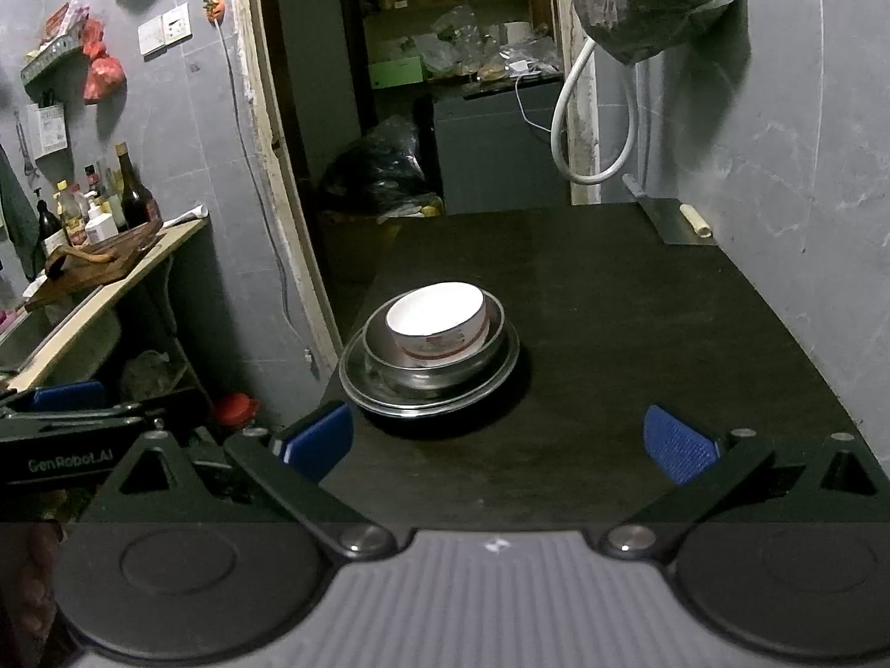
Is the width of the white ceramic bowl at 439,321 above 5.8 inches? No
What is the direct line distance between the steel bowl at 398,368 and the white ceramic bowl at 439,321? I get 2.0 inches.
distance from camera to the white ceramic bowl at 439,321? 14.7 inches or so.
